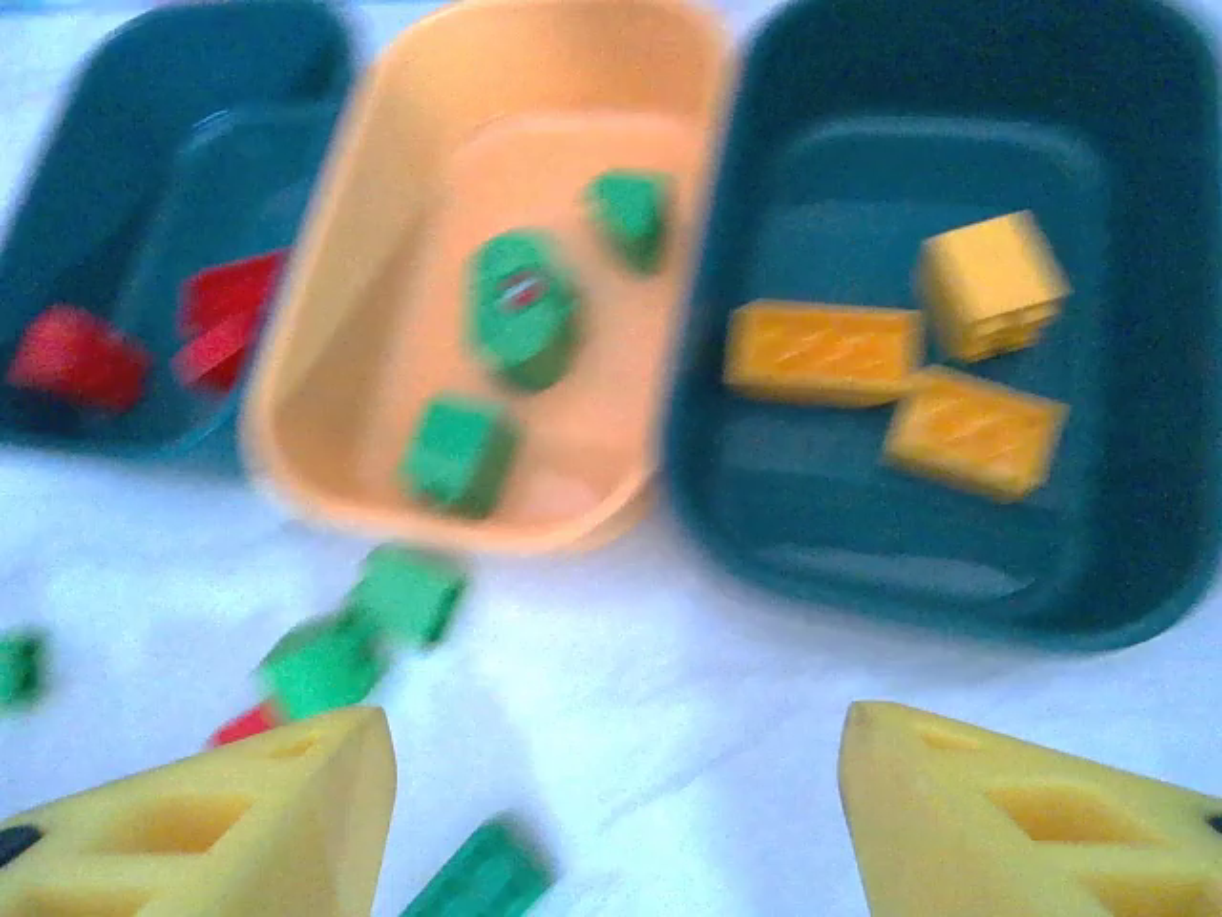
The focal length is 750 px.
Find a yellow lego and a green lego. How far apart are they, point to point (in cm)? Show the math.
Yellow lego: pixel (990, 281), depth ≈ 27.1 cm
Green lego: pixel (461, 449), depth ≈ 29.6 cm
Gap across the image ≈ 20.6 cm
Depth gap = 29.6 − 27.1 = 2.5 cm
Distance = √(gap across the image² + depth gap²) = √(20.6² + 2.5²) = 20.8 cm
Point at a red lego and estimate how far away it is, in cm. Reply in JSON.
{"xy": [73, 358], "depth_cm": 34.9}
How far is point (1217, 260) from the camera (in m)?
0.227
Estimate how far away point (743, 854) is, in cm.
26.0
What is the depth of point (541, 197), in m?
0.368
